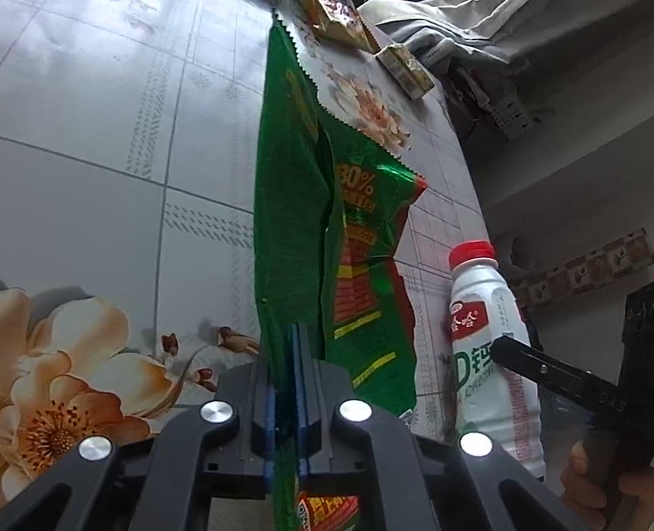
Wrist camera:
Operator: Roughly how far is the spot at pixel [528, 194] from the spot at pixel [444, 355] in the actual scene (m)? Answer in JSON.
Robot: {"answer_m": 1.309}
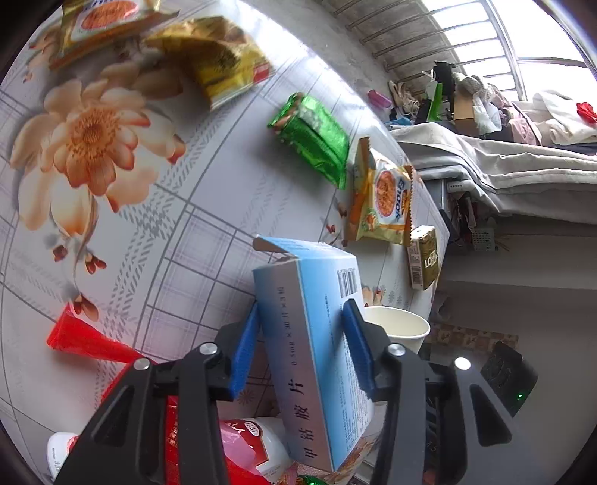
Operator: Roughly how far is the spot at pixel [155, 340] from the spot at pixel [233, 371] in the actual scene (m)? Answer in JSON.
Robot: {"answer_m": 0.077}
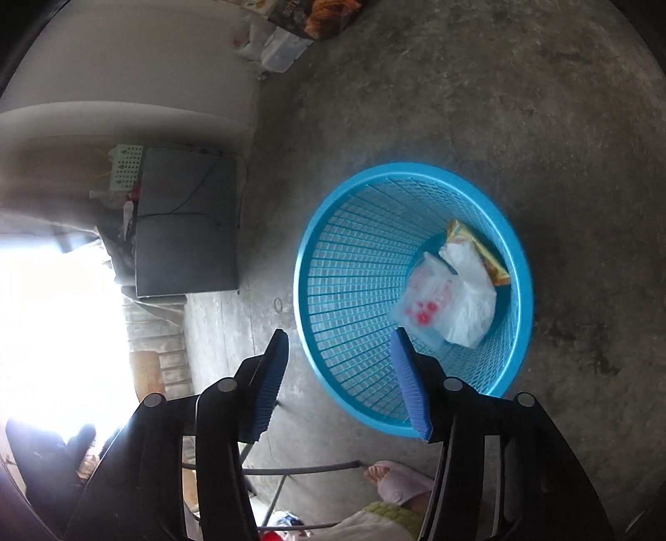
Operator: Roughly how far is the spot at pixel [316, 78] from the spot at pixel [436, 339] in the actual scene (m)? Answer in JSON.
Robot: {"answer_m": 0.787}
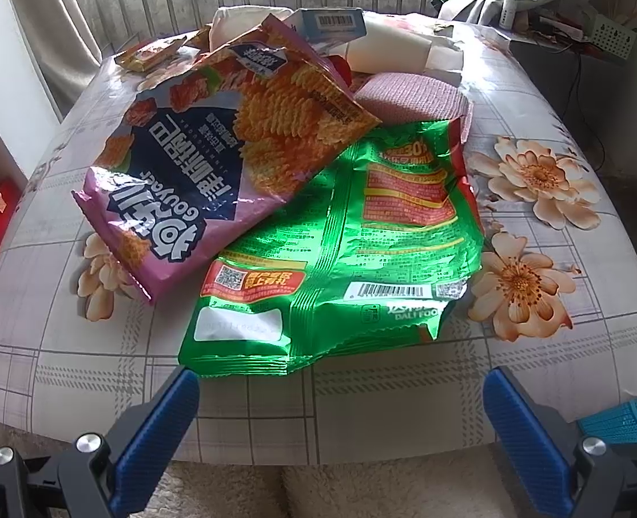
Operator: Roughly how far is the spot at pixel [533, 229] from the spot at pixel [241, 75] in the actual scene (m)? Answer in JSON.
Robot: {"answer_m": 0.261}
